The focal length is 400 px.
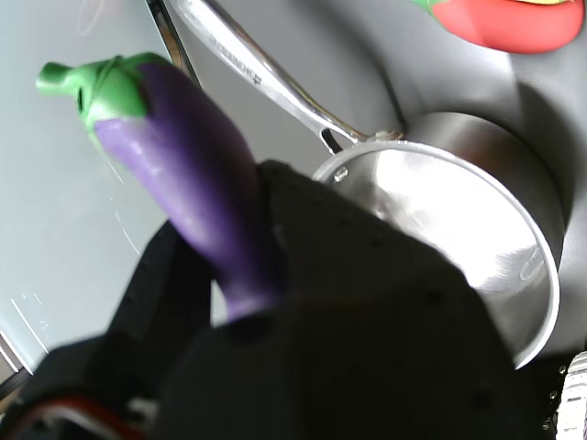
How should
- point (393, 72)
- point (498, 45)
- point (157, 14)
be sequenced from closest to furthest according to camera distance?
point (498, 45)
point (393, 72)
point (157, 14)

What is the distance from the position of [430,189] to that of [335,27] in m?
0.172

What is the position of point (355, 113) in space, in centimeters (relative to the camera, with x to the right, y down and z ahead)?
(6.9, -10.6, 36.7)

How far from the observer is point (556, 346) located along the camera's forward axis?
309 millimetres

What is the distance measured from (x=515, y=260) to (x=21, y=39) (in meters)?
0.611

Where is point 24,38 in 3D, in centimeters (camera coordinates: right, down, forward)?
(-33.3, -23.7, 35.9)

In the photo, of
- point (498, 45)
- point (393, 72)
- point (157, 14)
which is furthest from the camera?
point (157, 14)

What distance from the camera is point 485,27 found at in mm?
199

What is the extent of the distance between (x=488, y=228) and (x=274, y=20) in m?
0.291

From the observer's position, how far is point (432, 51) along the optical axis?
0.891 feet

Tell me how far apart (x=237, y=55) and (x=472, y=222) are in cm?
24.3

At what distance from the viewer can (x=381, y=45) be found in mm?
302

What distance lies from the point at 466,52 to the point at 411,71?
57 mm

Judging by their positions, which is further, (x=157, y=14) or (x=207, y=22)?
(x=157, y=14)

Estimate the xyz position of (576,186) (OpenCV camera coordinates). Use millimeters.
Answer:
(228, -28, 234)

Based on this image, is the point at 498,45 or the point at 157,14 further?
the point at 157,14

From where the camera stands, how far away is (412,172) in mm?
343

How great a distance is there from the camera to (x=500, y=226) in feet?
1.000

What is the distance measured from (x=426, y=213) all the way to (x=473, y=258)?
0.064m

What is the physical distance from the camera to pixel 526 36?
0.600 feet

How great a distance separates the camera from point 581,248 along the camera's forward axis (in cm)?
25.3

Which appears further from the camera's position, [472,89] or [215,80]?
[215,80]

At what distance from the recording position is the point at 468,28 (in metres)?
0.211
